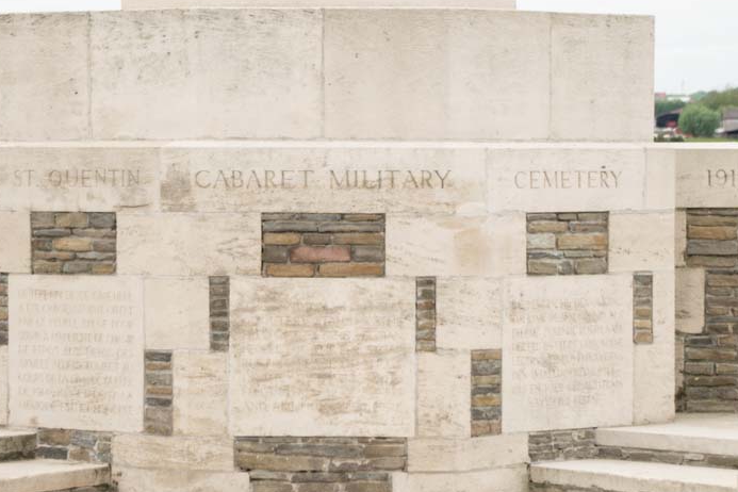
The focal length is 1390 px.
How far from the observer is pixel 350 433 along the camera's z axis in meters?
8.37

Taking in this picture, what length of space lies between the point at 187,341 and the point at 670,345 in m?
3.11

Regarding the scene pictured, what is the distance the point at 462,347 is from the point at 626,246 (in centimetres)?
131

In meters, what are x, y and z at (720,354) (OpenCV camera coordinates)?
(2.41, 0.74, 9.60)

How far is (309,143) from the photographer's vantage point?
860 centimetres

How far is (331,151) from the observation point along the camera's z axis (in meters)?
8.31

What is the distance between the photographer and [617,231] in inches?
347

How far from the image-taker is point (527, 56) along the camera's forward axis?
8984 mm

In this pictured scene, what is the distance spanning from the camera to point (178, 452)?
27.6ft

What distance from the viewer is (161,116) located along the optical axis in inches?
348

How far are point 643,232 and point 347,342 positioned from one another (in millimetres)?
2062

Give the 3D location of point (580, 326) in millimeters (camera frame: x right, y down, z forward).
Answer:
(1327, 503, 8730)

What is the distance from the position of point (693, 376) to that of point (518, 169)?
7.23 feet

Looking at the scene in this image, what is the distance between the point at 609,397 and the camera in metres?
8.86

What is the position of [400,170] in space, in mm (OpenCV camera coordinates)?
(192, -451, 8330)

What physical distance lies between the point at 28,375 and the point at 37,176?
1.26 metres

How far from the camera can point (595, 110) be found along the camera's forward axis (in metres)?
9.24

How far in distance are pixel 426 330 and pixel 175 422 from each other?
1623 mm
